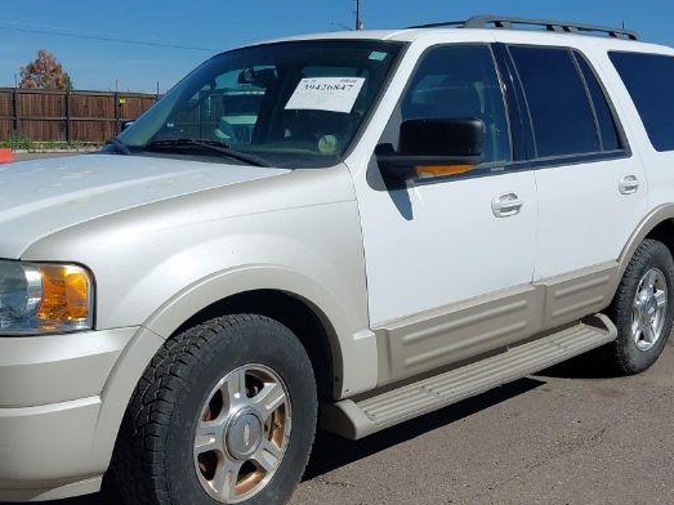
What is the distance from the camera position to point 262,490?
3.48 metres

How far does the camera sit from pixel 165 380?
3.06 m

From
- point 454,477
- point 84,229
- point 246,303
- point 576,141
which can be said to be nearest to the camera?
point 84,229

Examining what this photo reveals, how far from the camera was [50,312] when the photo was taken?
9.40 feet

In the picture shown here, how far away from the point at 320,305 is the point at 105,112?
37278 mm

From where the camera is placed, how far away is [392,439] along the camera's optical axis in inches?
184

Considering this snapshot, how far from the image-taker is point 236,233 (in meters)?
3.31

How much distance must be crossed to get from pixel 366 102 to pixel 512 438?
6.19 feet

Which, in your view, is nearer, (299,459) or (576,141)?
(299,459)

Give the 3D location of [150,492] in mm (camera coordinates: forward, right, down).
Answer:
(3074, -630, 811)

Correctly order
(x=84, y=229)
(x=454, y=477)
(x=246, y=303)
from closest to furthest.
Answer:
(x=84, y=229) → (x=246, y=303) → (x=454, y=477)

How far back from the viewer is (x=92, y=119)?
3868 cm

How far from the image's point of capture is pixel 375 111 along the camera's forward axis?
3.94m

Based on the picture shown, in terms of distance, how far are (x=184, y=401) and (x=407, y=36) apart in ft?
6.84

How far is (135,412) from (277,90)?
1884mm

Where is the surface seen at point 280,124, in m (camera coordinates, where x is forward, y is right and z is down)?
(4.18, -0.26, -0.57)

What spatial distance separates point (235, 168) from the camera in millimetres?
3780

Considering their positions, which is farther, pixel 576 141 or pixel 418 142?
pixel 576 141

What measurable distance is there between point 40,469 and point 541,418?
3.00 meters

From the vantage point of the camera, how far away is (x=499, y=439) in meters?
4.68

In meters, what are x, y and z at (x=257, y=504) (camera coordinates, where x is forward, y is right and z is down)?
(3.45, -0.30, 0.95)

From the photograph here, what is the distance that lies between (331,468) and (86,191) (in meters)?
1.77

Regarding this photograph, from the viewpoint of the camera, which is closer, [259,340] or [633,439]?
[259,340]
